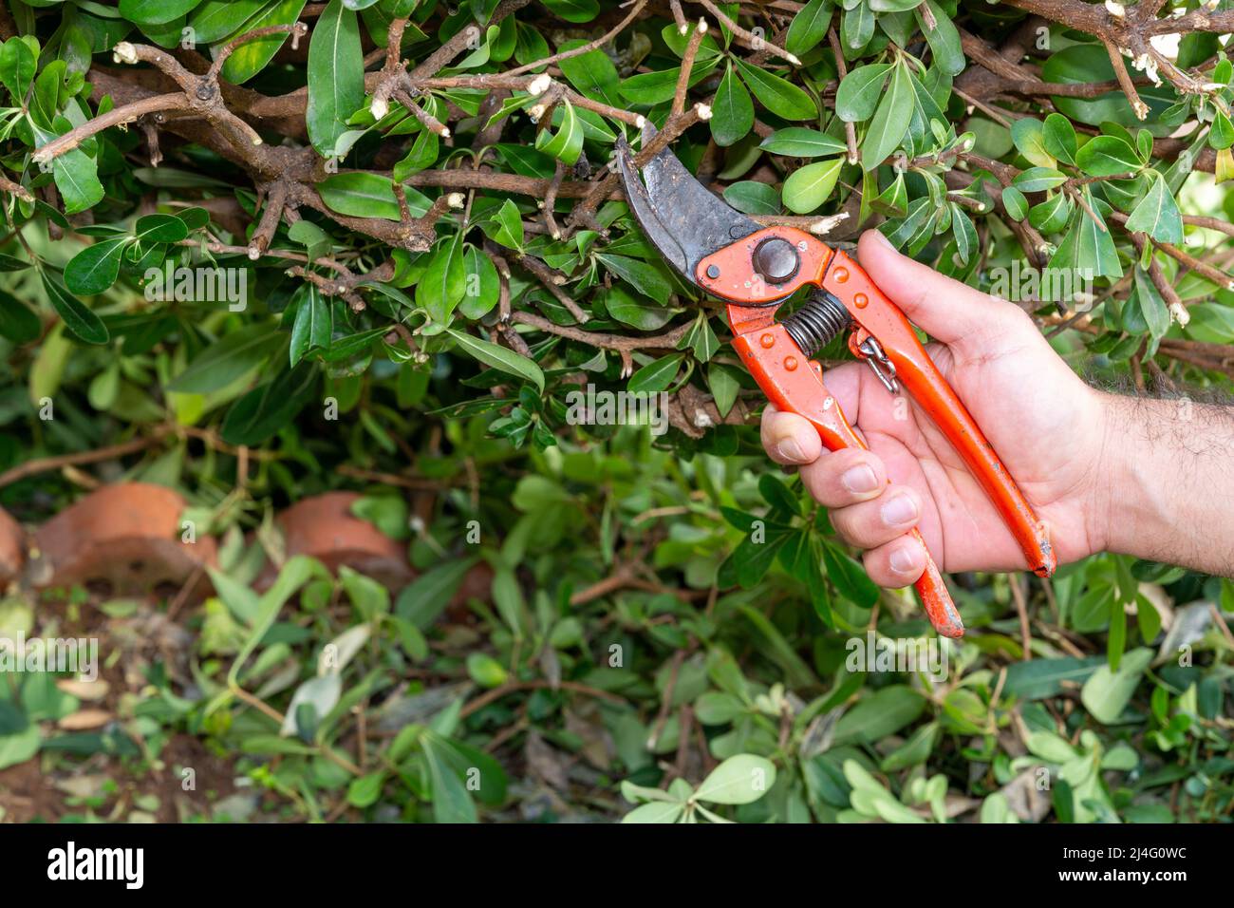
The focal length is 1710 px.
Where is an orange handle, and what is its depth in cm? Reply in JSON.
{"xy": [938, 401], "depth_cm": 58.6}
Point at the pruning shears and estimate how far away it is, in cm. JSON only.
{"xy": [810, 329], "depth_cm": 57.4}
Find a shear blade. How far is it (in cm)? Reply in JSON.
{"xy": [679, 209], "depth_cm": 55.2}
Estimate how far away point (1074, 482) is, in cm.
62.7
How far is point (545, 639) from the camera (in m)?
0.874
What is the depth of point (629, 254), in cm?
56.6
